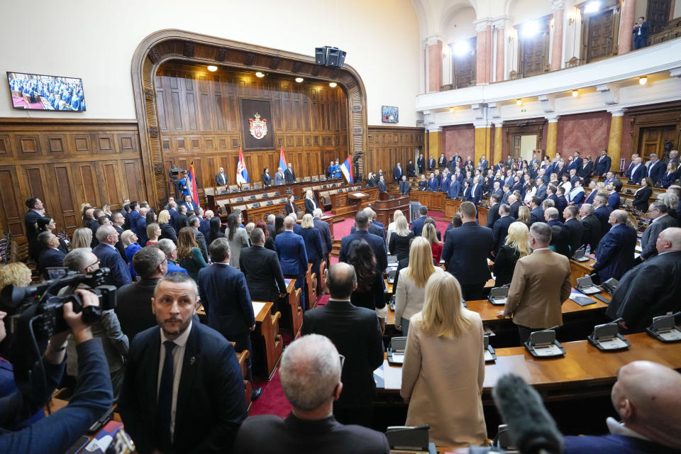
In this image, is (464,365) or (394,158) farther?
(394,158)

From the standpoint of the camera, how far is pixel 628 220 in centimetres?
396

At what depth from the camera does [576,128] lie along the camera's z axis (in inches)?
513

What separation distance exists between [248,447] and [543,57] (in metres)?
17.3

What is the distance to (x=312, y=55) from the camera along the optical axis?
1241 centimetres

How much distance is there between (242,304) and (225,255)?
1.35 ft

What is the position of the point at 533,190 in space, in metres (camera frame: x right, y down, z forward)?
(5.00, -0.95, 9.14)

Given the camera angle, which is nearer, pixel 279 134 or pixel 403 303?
pixel 403 303

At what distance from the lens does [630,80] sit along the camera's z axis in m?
10.7

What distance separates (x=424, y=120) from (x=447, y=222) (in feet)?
25.1

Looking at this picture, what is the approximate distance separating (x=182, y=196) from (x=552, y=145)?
13.3 m

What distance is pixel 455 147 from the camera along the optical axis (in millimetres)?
16859

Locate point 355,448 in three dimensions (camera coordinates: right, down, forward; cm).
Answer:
(4, 67, 107)

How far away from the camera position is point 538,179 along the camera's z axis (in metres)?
9.34

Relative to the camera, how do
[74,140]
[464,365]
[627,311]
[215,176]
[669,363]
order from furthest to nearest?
[215,176], [74,140], [627,311], [669,363], [464,365]

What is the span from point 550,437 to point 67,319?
4.46 feet

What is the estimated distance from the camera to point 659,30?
1075cm

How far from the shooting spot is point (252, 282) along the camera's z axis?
3.69 m

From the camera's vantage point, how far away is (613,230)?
155 inches

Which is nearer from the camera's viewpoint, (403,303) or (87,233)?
(403,303)

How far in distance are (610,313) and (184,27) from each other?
35.7 ft

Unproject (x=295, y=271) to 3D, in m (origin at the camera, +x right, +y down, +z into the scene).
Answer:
(-0.57, 0.56, 4.50)

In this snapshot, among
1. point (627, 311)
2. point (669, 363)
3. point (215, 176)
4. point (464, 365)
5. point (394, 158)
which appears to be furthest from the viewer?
point (394, 158)
